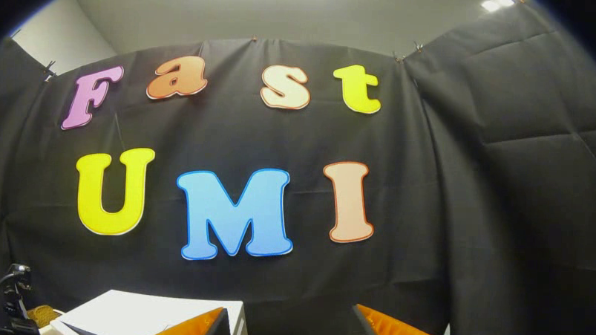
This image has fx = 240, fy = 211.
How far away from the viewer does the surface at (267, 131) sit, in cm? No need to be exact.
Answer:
74 centimetres
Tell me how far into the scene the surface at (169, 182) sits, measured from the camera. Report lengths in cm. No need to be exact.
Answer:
63 centimetres
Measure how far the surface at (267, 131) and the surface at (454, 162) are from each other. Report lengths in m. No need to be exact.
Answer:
0.63 metres
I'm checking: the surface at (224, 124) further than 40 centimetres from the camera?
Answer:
yes
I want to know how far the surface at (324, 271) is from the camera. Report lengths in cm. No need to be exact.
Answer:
67 centimetres
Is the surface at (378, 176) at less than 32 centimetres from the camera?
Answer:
no
